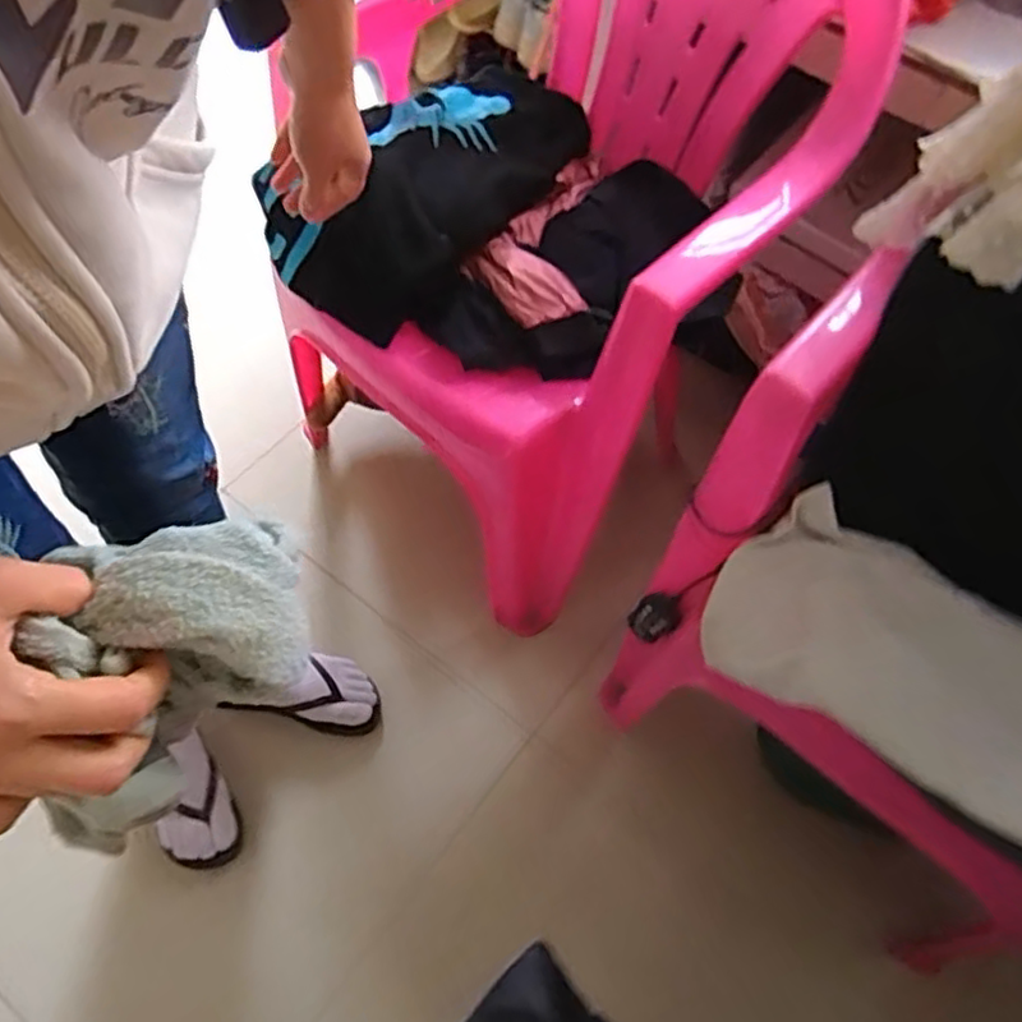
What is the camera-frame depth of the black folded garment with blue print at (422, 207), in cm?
88.2
